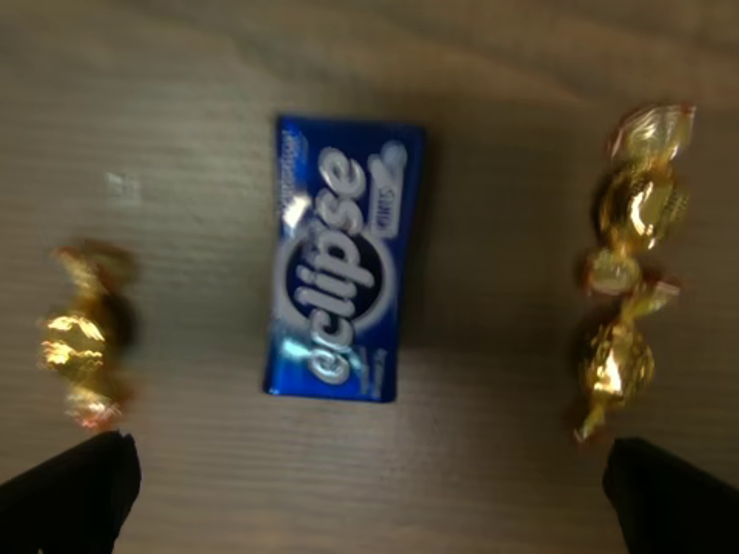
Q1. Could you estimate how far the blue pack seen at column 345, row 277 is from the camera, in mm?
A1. 134 millimetres

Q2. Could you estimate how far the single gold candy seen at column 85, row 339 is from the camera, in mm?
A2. 151 millimetres

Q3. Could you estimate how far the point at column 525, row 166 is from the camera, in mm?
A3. 156 millimetres

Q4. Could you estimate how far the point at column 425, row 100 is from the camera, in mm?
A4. 152 millimetres

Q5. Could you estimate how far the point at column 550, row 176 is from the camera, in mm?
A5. 157 millimetres

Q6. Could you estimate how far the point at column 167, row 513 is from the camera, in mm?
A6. 174 millimetres

